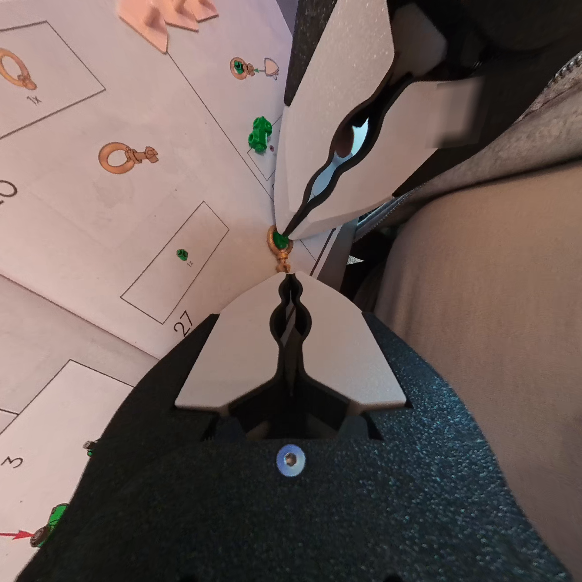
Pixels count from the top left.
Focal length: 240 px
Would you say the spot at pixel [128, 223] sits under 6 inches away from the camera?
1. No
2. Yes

2. Yes

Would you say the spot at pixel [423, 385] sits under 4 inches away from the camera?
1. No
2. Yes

2. Yes

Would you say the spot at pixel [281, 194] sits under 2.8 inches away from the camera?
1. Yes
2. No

2. No

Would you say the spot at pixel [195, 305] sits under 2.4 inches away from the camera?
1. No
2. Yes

1. No

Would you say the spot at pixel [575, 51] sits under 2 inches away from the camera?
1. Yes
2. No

2. No

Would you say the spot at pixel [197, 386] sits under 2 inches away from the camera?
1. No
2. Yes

1. No

